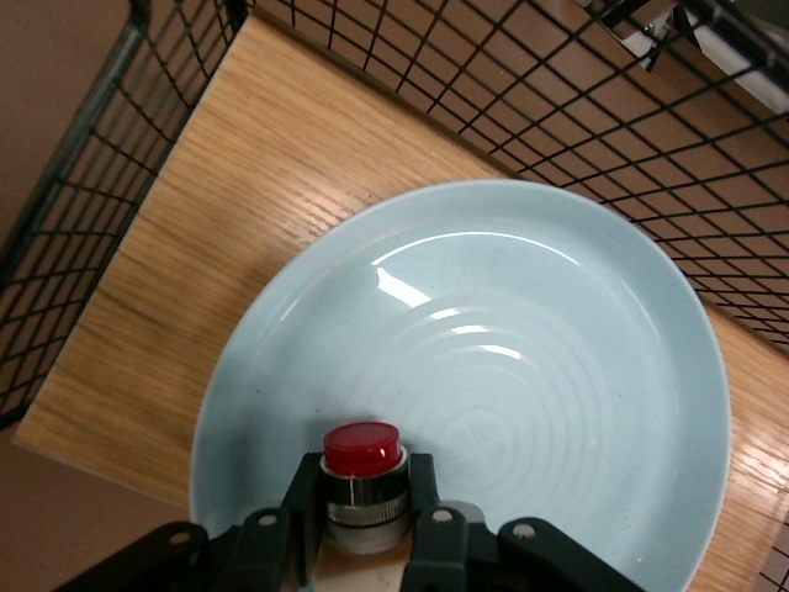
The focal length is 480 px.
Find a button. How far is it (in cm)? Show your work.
Position in the image: (361, 468)
Edges: (324, 449), (402, 449)
Size in the image = 402 - 324 = 78 px
Real size ~ 2.4 cm
Depth = focal length * real size / size in the image = 480 * 2.4 / 78 = 14.8 cm
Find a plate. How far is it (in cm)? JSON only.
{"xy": [518, 370], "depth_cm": 17.3}
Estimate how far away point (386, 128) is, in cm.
16.0
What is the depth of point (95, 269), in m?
0.149
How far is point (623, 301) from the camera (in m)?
0.175
